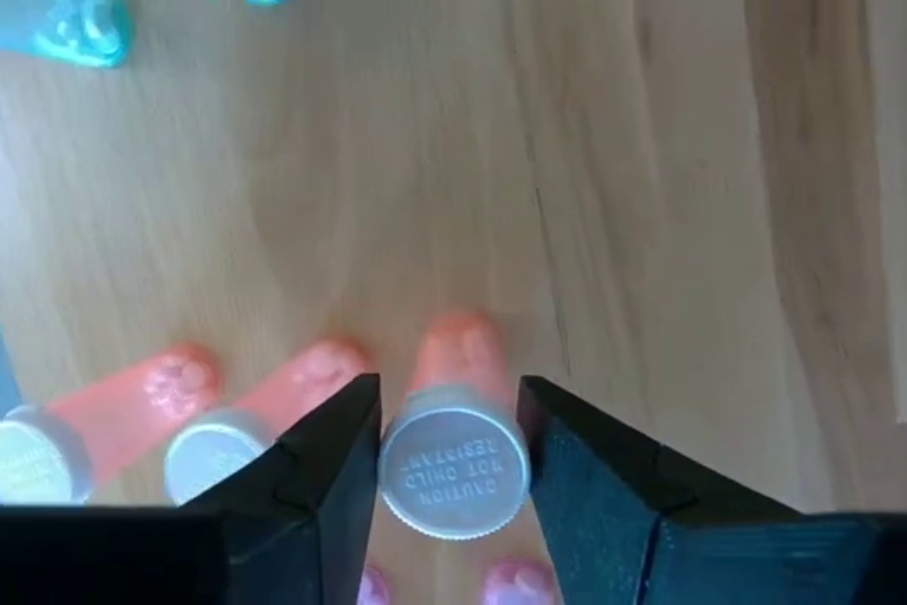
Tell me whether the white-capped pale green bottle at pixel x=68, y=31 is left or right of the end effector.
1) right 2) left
2)
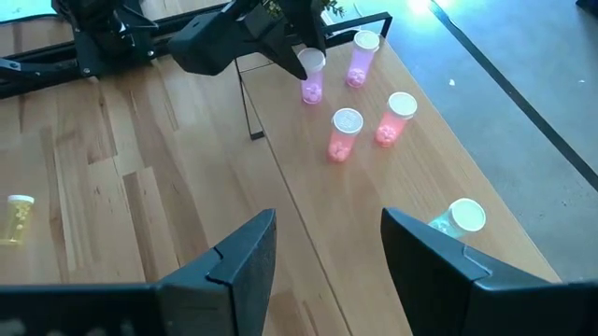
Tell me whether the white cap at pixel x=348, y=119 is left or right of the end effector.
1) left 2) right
2)
